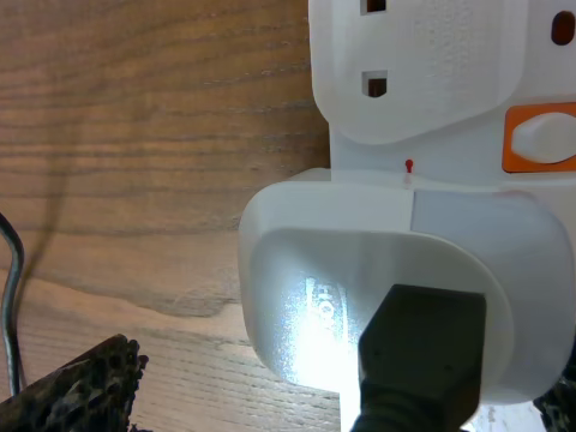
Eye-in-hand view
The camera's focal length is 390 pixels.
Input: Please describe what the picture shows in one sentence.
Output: The picture shows a close view of a white power strip with a white plug-in adapter attached, resting on a brown wood-grain surface, with dark gripper parts at the lower edge and a dark cable at the left.
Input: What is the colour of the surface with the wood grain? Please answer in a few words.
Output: Brown
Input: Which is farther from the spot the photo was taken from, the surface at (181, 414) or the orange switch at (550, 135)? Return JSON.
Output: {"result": "surface at (181, 414)"}
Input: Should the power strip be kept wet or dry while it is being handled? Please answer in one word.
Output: Dry
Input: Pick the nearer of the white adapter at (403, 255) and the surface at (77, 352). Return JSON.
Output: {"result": "white adapter at (403, 255)"}
